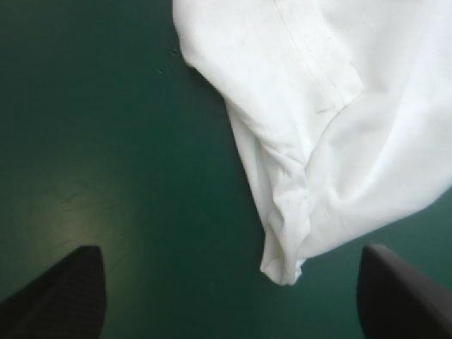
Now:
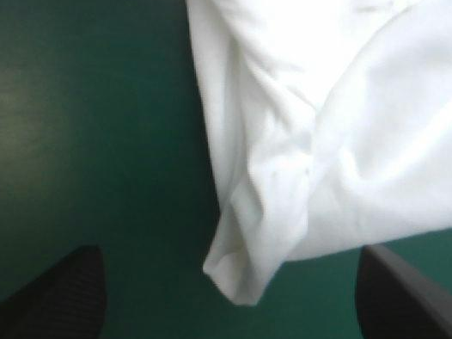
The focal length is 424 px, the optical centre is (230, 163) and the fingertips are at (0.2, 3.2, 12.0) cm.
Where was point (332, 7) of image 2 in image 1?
[303, 113]
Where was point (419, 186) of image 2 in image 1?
[374, 198]
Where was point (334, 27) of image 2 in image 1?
[306, 122]
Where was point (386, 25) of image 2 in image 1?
[334, 117]
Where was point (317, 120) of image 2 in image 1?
[306, 170]
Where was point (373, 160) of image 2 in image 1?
[344, 188]
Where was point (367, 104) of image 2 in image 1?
[334, 158]
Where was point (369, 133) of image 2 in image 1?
[339, 174]
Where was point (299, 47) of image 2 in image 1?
[289, 135]
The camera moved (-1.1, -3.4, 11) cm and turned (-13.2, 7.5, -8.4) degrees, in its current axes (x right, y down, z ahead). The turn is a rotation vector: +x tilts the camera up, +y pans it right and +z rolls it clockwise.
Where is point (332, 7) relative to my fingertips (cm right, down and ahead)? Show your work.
Match in image 1: (303, 113)
Lens distortion: small
Corrected for the turn = (303, 113) rotated by (13.2, -7.5, 8.4) degrees = (263, 19)
Parallax in x = 263 - 332 = -69 px
Pixels from centre = 263 - 230 = 33 px
Depth = (focal length * move right - pixels from centre * move ahead) / parallax = (424 * (-1.1) - 33 * 11) / (-69) = (-466.4 - 363) / (-69) = -829.4 / (-69) = 12.0 cm
Right of the camera = (x - centre x) * depth / focal length = (332 - 230) * 12.0 / 424 = 2.9 cm
Down from the camera = (y - centre y) * depth / focal length = (7 - 163) * 12.0 / 424 = -4.4 cm
Offset = (right, down, depth) - fingertips = (2.9, -4.4, 12.0) - (0.2, 3.2, 12.0) = (2.7, -7.6, 0.0) cm
Would the fingertips close on that exact spot? no
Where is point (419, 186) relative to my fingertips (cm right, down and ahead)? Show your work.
Match in image 1: (374, 198)
Lens distortion: small
Corrected for the turn = (374, 198) rotated by (13.2, -7.5, 8.4) degrees = (315, 117)
Parallax in x = 315 - 419 = -104 px
Pixels from centre = 315 - 230 = 85 px
Depth = (focal length * move right - pixels from centre * move ahead) / parallax = (424 * (-1.1) - 85 * 11) / (-104) = (-466.4 - 935) / (-104) = -1401.4 / (-104) = 13.5 cm
Right of the camera = (x - centre x) * depth / focal length = (419 - 230) * 13.5 / 424 = 6.0 cm
Down from the camera = (y - centre y) * depth / focal length = (186 - 163) * 13.5 / 424 = 0.7 cm
Offset = (right, down, depth) - fingertips = (6.0, 0.7, 13.5) - (0.2, 3.2, 12.0) = (5.8, -2.5, 1.5) cm
Would the fingertips close on that exact spot? no
